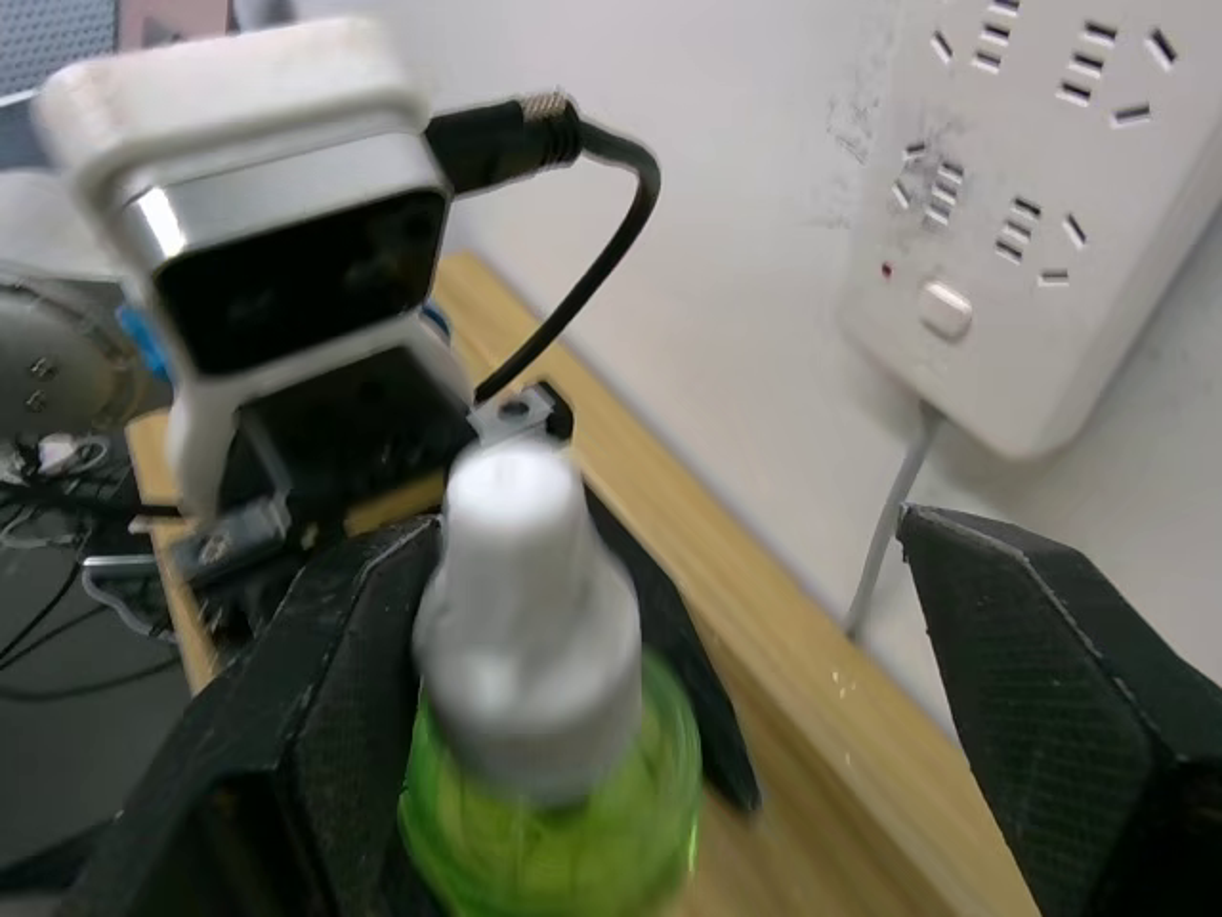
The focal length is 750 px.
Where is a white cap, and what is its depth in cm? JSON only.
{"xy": [527, 625], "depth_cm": 8.3}
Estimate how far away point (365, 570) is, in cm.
7.5
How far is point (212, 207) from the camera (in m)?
0.10
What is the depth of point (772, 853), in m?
0.31
